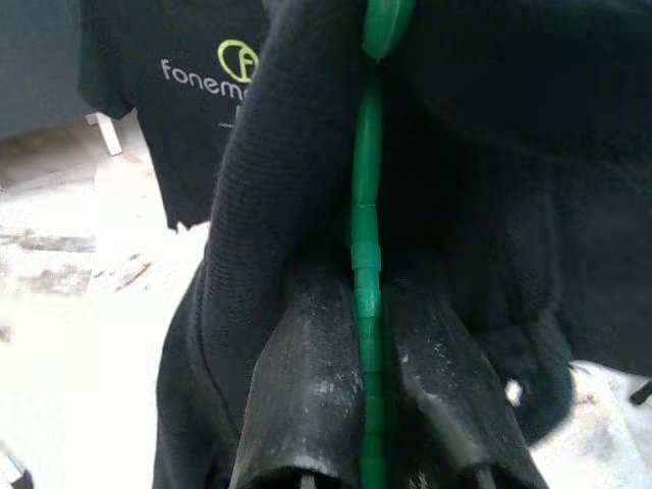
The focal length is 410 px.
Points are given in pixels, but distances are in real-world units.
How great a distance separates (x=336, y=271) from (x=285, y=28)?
0.140 feet

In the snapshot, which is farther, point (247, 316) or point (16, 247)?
point (16, 247)

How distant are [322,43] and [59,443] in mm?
944

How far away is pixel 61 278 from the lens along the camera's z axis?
0.959 m

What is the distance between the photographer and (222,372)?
0.114 m

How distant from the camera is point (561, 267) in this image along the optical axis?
8.8 centimetres

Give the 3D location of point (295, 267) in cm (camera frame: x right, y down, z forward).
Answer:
(-0.6, 0.4, 8.3)

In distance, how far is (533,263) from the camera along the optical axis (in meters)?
0.087

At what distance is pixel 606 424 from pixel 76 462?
1043 millimetres

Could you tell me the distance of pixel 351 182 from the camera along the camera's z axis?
0.264ft

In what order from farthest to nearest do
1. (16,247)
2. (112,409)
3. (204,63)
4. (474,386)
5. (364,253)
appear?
(16,247)
(112,409)
(204,63)
(364,253)
(474,386)

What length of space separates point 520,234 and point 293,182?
0.048 m

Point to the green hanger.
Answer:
[365, 255]

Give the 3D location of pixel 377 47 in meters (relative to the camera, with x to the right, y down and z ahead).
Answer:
(0.008, -0.032, 0.064)

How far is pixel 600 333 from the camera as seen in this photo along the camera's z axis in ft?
0.310

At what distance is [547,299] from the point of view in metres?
0.090

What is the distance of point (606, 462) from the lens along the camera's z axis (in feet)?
2.635
